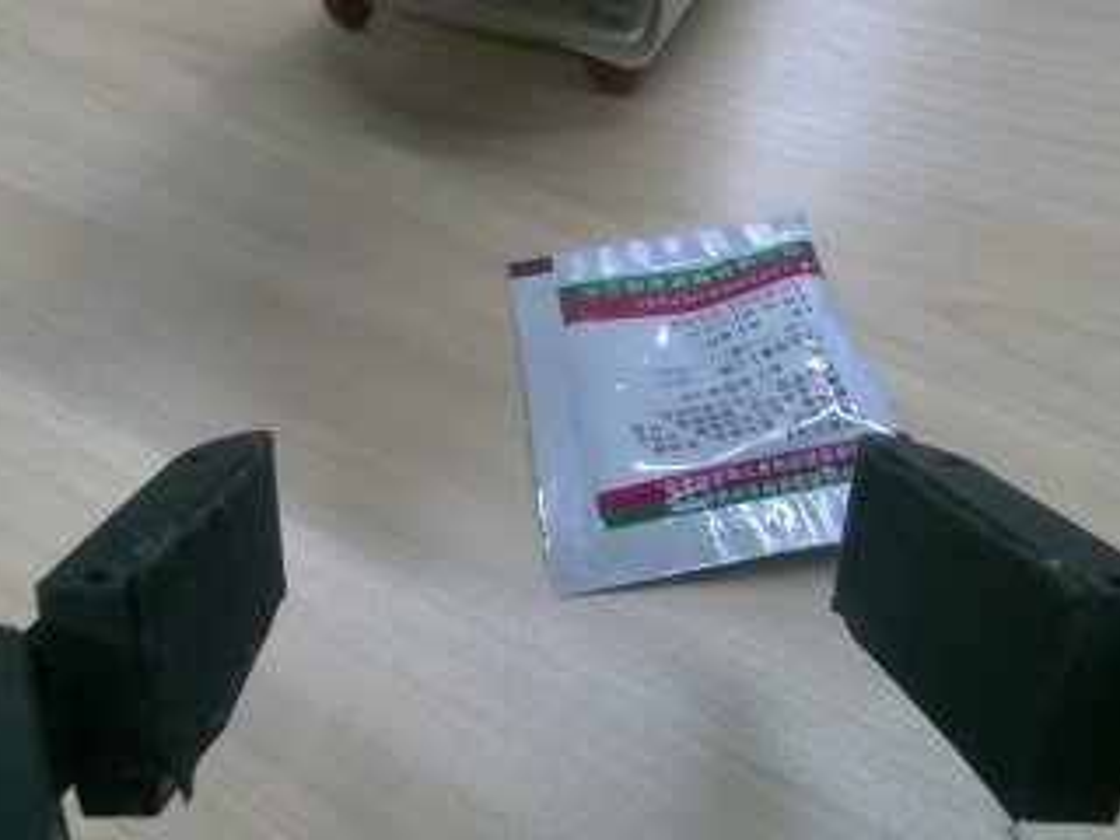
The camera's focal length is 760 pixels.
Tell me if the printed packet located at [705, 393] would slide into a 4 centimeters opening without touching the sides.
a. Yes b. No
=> b
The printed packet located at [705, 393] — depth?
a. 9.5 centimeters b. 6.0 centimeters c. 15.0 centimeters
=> c
